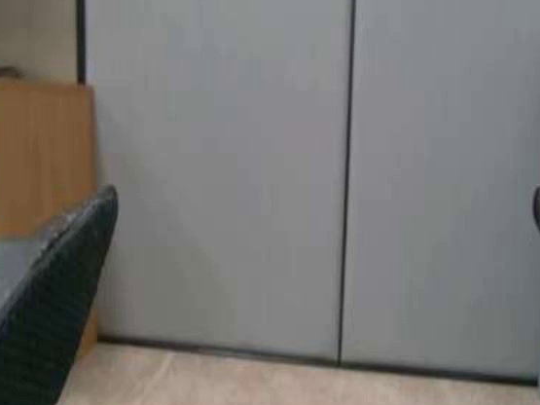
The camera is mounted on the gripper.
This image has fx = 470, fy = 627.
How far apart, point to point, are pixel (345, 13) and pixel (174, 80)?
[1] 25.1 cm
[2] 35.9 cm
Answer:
[2] 35.9 cm
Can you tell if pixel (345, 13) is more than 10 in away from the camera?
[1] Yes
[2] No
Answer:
[1] Yes
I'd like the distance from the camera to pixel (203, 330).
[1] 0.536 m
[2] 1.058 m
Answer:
[2] 1.058 m
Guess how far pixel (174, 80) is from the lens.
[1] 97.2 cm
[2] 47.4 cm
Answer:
[1] 97.2 cm
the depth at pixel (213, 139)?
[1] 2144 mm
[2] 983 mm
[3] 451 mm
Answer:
[2] 983 mm
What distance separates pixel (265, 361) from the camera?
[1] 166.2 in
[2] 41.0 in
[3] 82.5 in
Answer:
[2] 41.0 in
